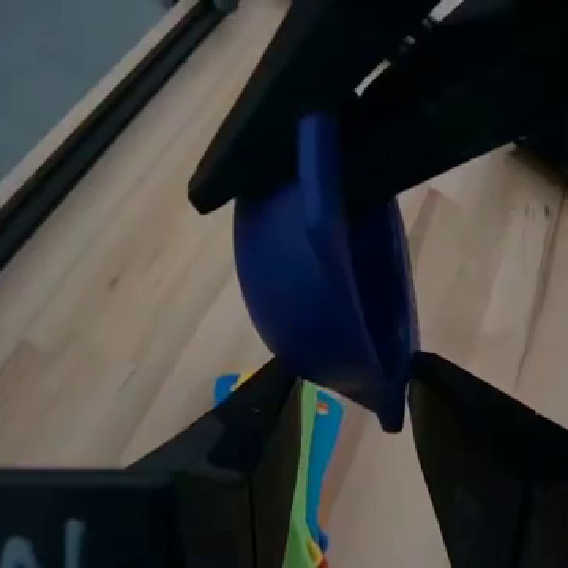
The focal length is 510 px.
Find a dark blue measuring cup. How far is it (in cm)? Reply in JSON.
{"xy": [322, 254], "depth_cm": 7.0}
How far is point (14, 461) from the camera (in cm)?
30.5
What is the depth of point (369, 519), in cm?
36.0
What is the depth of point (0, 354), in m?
0.32
